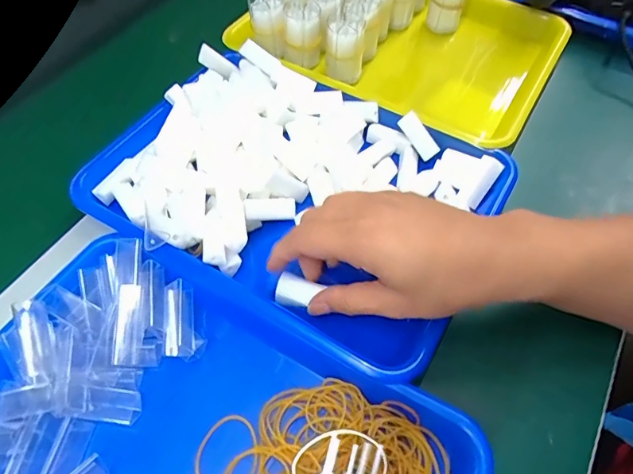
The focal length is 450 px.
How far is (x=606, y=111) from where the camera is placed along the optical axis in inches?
19.74

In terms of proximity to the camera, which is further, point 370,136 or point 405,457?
point 370,136

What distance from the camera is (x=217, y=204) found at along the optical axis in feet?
1.201

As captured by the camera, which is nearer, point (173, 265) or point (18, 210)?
point (173, 265)

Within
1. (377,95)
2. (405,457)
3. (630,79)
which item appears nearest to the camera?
(405,457)

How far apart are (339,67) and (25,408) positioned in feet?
1.319

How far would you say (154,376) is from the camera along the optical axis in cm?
32.9

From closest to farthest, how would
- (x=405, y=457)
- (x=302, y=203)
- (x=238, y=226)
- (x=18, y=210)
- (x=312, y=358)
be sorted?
(x=405, y=457)
(x=312, y=358)
(x=238, y=226)
(x=302, y=203)
(x=18, y=210)

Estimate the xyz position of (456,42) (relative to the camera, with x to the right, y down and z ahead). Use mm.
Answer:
(174, -243, 567)

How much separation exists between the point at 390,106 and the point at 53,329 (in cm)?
52.2

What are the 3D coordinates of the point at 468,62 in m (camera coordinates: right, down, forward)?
(0.197, -0.226, 0.587)

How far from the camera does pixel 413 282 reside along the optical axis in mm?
281

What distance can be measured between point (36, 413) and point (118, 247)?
0.403ft

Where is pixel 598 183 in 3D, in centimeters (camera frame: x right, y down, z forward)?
(35.2, -6.7, 56.7)

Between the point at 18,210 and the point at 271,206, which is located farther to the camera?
the point at 18,210

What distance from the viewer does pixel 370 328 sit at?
32.6cm

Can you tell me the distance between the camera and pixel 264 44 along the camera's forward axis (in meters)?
0.498

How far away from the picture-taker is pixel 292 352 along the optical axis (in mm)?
330

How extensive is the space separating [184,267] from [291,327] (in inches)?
3.79

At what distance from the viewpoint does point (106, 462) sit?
0.296m

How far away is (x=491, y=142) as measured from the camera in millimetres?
411

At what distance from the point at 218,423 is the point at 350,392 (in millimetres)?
93

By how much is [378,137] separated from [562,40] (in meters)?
0.283
